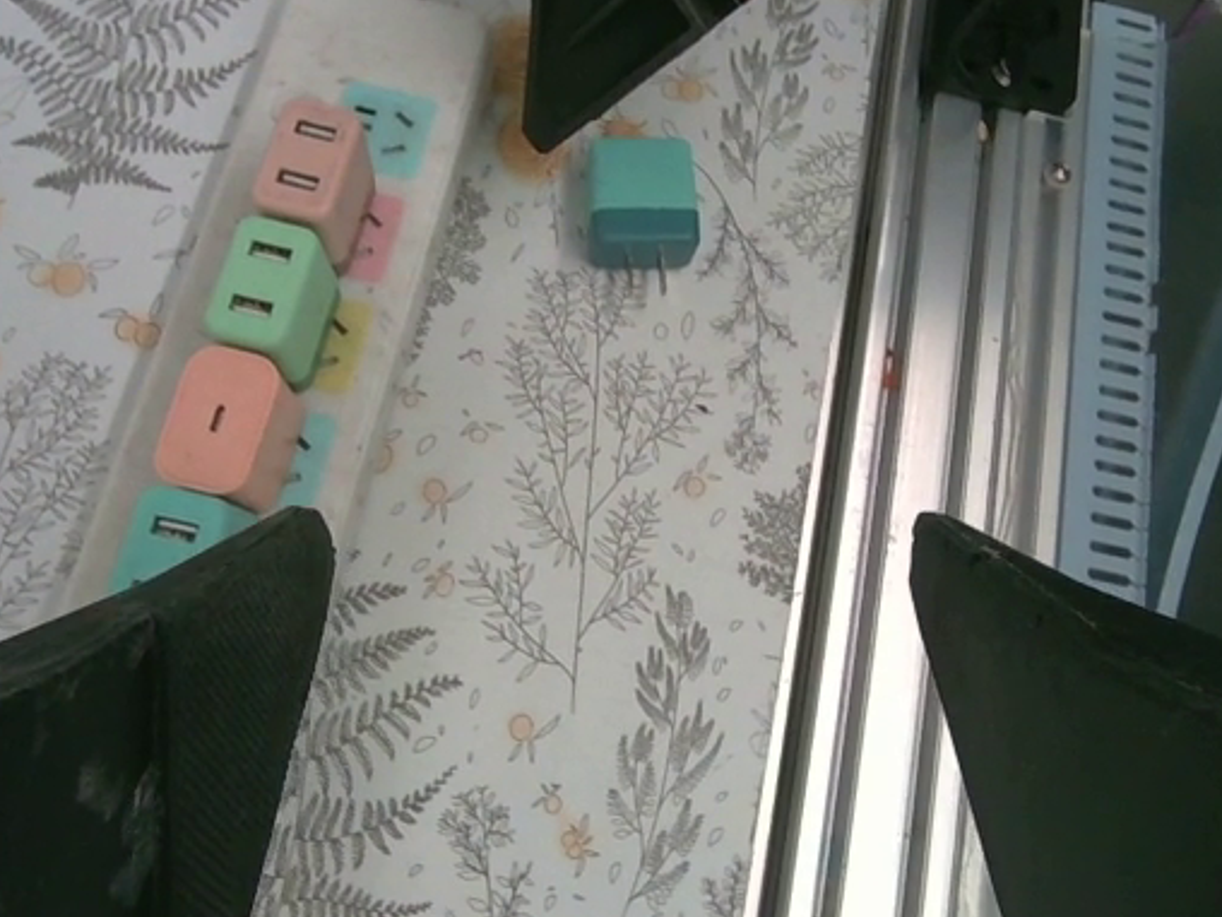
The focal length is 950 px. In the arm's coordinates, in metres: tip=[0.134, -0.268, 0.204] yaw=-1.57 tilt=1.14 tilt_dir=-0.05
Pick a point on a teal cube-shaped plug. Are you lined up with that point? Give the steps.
Teal cube-shaped plug: pixel (277, 287)
Going straight down, the gripper lands at: (560, 610)
Gap right in the image: about -0.090 m
Gap up in the image: about 0.087 m
Image right, in the arm's axes = (cos(yaw), sin(yaw)) = (cos(-1.57), sin(-1.57)) = (0.001, -1.000)
Image up, in the arm's axes = (-sin(yaw), cos(yaw)) = (1.000, 0.001)
Move = gap right * image right + gap up * image up = -0.090 * (0.001, -1.000) + 0.087 * (1.000, 0.001) = (0.087, 0.090) m
Target = tip + move = (0.134, -0.268) + (0.087, 0.090) = (0.221, -0.178) m
Length of the move = sqrt(0.087^2 + 0.090^2) = 0.125 m
Lined up (within 0.02 m)? 0.125 >= 0.02, so no
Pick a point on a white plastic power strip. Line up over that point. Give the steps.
White plastic power strip: pixel (347, 37)
Going straight down, the gripper lands at: (560, 610)
Gap right in the image: about -0.087 m
Gap up in the image: about 0.207 m
Image right, in the arm's axes = (cos(yaw), sin(yaw)) = (cos(-1.57), sin(-1.57)) = (0.001, -1.000)
Image up, in the arm's axes = (-sin(yaw), cos(yaw)) = (1.000, 0.001)
Move = gap right * image right + gap up * image up = -0.087 * (0.001, -1.000) + 0.207 * (1.000, 0.001) = (0.207, 0.087) m
Target = tip + move = (0.134, -0.268) + (0.207, 0.087) = (0.341, -0.181) m
Length of the move = sqrt(0.207^2 + 0.087^2) = 0.225 m
Already lined up (within 0.02 m)? 0.225 >= 0.02, so no
